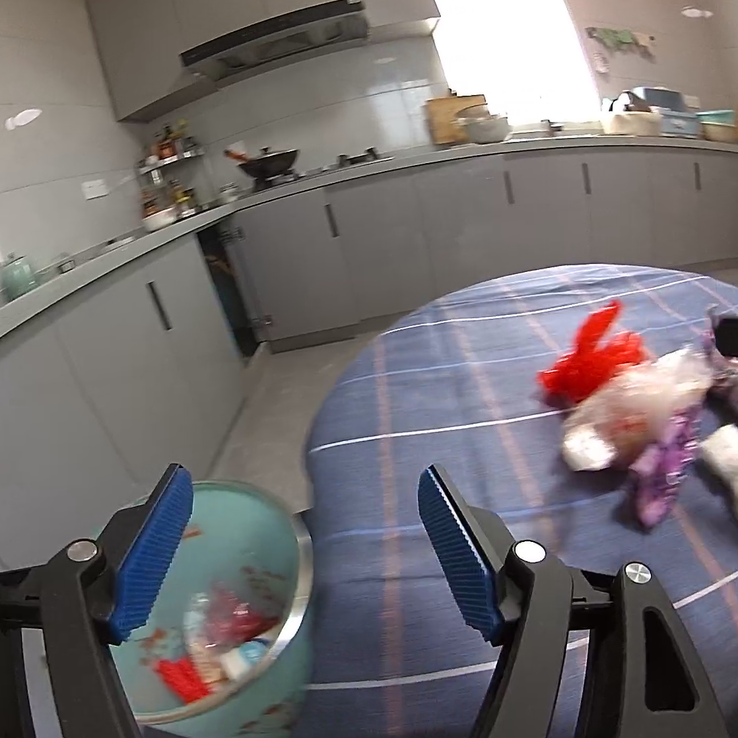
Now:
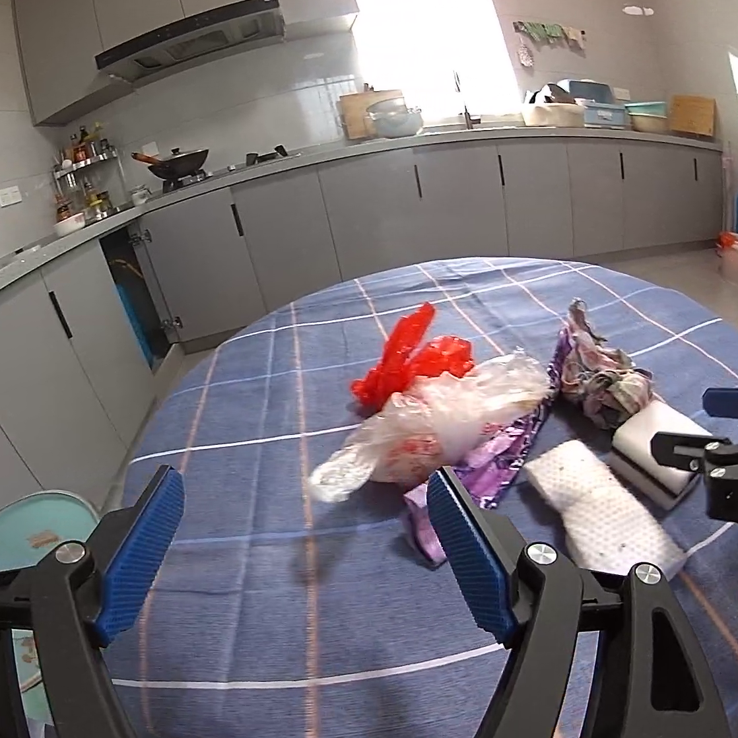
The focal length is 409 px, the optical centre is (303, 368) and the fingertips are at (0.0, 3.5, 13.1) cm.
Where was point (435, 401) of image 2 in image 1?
[643, 385]
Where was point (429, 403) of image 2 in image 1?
[639, 387]
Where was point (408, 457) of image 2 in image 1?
[624, 434]
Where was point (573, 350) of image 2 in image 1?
[714, 350]
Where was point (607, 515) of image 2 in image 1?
out of view
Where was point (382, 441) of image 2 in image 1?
[604, 421]
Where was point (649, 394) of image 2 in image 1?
out of view
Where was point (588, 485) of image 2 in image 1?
out of view
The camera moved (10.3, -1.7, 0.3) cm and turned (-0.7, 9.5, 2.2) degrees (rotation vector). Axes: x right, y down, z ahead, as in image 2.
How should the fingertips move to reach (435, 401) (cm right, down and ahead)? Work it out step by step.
In image 1: (643, 385)
Lens distortion: too large to triangulate
Depth by eye ≈ 21.1 cm
Right of the camera ≈ 7.1 cm
Down from the camera ≈ 1.7 cm
From the fingertips = (right, down, depth) − fingertips = (7.1, 1.7, 21.1) − (0.0, 3.5, 13.1) = (7.1, -1.8, 8.0) cm
Between the fingers? no
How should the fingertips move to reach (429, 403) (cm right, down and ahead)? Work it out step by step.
In image 1: (639, 387)
Lens distortion: too large to triangulate
Depth by eye ≈ 21.1 cm
Right of the camera ≈ 6.7 cm
Down from the camera ≈ 1.9 cm
From the fingertips = (right, down, depth) − fingertips = (6.7, 1.9, 21.1) − (0.0, 3.5, 13.1) = (6.7, -1.6, 8.0) cm
Between the fingers? no
